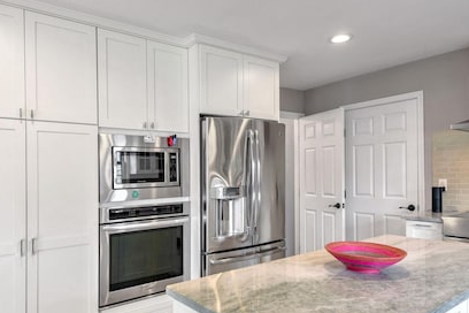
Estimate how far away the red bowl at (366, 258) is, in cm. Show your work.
Edges: (328, 252), (407, 253)
Actual size ≈ 33.4 cm
Size in pixels = √((407 - 328)² + (253 - 252)²) = 79 px
Focal length ≈ 340 px
Distance = focal length × actual size / size in pixels = 340 × 33.4 / 79 = 143.7 cm
